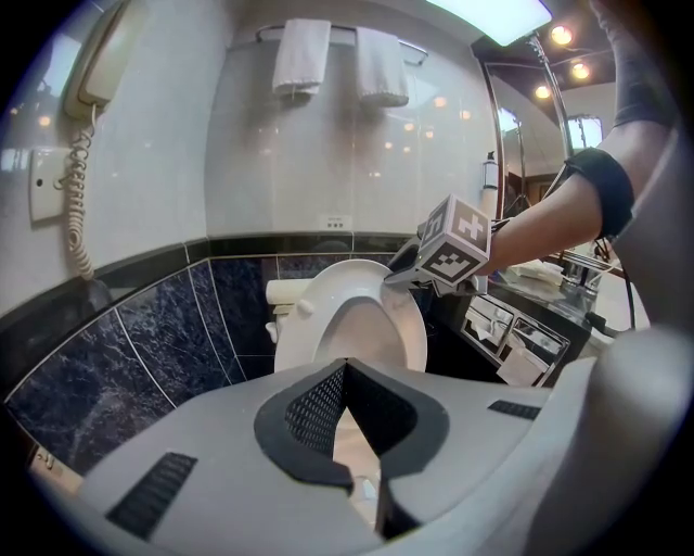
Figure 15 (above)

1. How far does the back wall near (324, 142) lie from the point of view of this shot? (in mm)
Estimated at 398 mm.
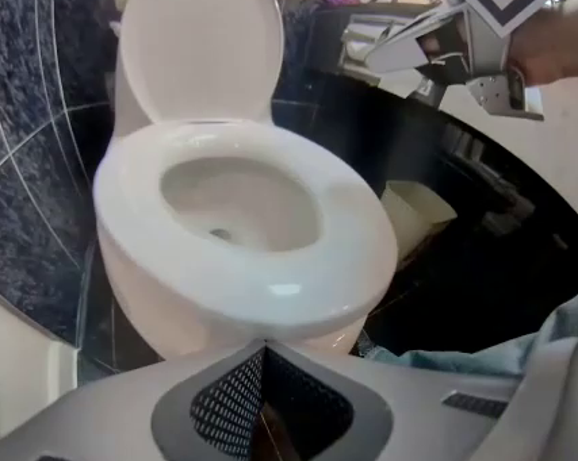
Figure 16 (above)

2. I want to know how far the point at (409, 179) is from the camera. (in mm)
Somewhere near 799 mm.
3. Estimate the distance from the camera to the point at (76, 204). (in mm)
Close to 456 mm.
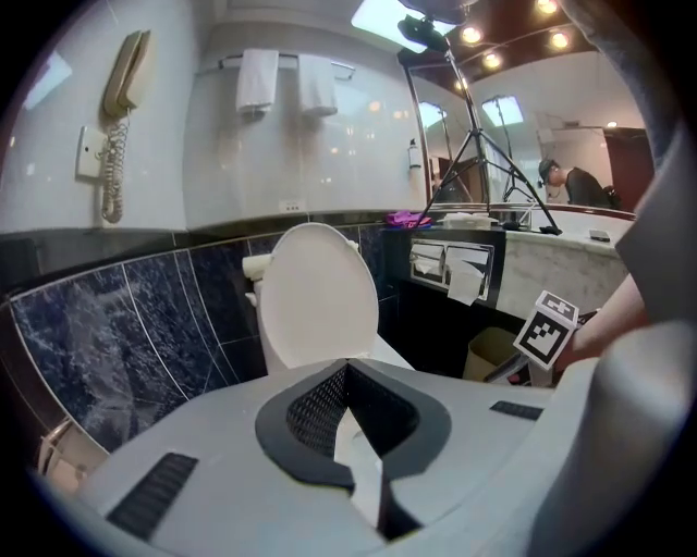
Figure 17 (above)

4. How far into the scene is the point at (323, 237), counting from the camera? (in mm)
Maybe 479 mm.
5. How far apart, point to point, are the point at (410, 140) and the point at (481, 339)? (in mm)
It comes to 1120 mm.
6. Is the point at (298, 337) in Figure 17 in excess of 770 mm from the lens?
no
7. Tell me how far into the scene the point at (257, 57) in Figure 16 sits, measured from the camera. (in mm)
Roughly 392 mm from the viewpoint.
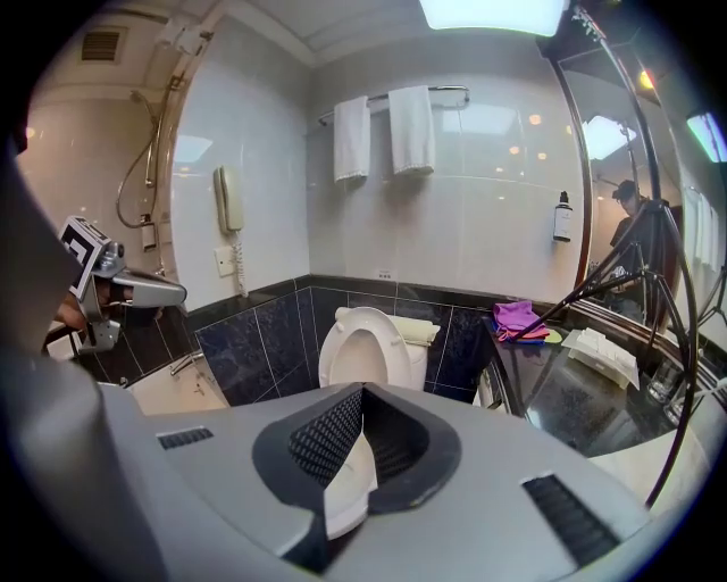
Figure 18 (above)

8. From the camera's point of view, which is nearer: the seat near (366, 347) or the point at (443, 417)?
The closer one is the point at (443, 417).
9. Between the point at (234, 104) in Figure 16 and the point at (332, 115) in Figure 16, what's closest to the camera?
Closer: the point at (234, 104) in Figure 16
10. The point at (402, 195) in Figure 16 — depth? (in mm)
About 736 mm.
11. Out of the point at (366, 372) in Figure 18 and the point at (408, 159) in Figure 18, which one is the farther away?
The point at (366, 372) in Figure 18 is further.
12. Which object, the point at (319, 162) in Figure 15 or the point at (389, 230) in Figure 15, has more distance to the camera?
The point at (389, 230) in Figure 15.
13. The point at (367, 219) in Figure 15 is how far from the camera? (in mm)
497 mm.
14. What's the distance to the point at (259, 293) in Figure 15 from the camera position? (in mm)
Around 508 mm.
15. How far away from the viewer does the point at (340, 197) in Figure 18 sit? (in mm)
Looks like 676 mm.
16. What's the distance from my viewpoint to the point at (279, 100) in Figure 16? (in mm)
I'd estimate 720 mm.
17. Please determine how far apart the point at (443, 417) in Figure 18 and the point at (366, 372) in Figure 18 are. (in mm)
approx 584 mm
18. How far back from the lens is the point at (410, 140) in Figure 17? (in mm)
Roughly 733 mm from the viewpoint.
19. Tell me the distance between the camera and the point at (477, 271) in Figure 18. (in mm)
The camera is 545 mm from the point at (477, 271) in Figure 18.
